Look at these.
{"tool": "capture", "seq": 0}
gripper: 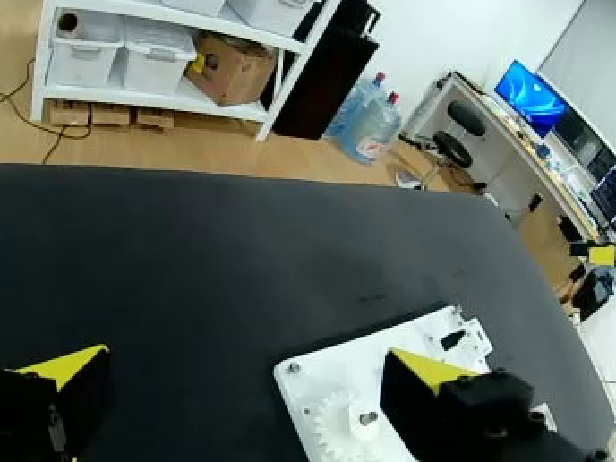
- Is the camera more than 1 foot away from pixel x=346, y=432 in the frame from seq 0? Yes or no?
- No.
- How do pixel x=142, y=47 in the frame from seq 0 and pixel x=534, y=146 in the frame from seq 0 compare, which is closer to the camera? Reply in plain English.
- Pixel x=142, y=47 in the frame from seq 0 is closest.
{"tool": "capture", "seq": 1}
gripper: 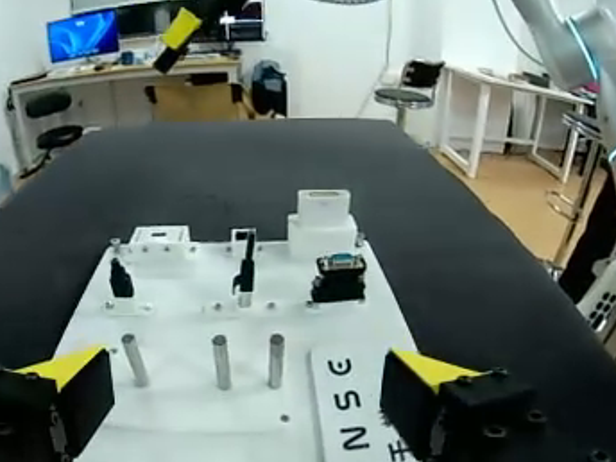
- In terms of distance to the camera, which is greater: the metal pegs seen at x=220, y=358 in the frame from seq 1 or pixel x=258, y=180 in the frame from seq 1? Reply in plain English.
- Pixel x=258, y=180 in the frame from seq 1 is farther.
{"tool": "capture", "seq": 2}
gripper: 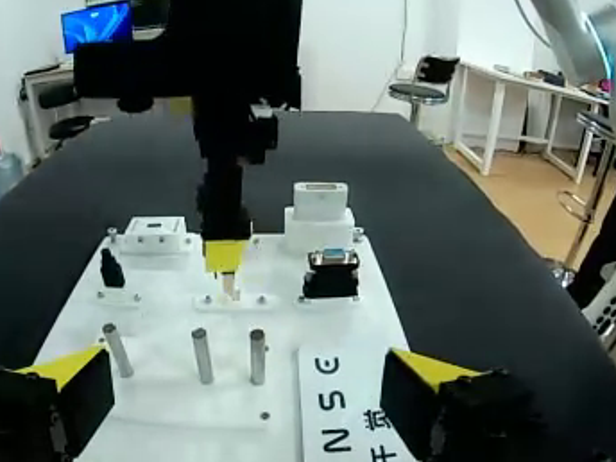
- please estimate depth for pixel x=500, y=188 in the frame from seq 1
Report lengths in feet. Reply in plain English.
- 8.2 feet from the camera.
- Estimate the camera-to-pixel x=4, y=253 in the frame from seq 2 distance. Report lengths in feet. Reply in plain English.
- 1.0 feet from the camera.
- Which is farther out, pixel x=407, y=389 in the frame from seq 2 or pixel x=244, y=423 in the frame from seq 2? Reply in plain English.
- Pixel x=244, y=423 in the frame from seq 2, I'd say.
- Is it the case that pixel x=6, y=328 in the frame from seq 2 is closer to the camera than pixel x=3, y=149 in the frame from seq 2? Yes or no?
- Yes.
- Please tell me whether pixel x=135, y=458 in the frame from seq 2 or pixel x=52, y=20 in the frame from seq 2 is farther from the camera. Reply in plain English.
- I'd go with pixel x=52, y=20 in the frame from seq 2.
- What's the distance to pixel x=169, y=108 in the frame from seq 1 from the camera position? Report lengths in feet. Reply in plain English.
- I'd say 5.3 feet.
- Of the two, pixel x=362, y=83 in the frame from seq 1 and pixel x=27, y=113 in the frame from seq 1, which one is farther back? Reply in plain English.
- Pixel x=362, y=83 in the frame from seq 1 is the farther one.
